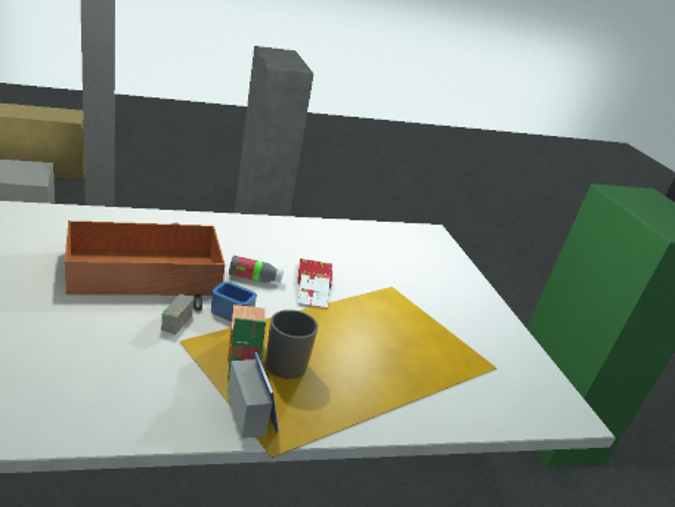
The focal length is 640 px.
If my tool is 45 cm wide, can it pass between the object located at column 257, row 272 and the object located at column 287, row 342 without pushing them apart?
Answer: no
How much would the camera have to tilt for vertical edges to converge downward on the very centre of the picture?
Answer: about 62°
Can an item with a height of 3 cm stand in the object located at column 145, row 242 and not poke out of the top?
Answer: yes
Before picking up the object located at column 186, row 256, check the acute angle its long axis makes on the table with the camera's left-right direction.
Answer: about 17°
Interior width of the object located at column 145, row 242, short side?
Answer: about 16 cm
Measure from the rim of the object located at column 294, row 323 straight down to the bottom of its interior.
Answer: about 9 cm
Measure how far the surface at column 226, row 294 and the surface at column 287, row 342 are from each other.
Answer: about 26 cm
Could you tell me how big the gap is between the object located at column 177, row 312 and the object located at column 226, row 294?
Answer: about 4 cm
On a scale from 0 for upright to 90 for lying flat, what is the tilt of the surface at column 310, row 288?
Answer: about 81°
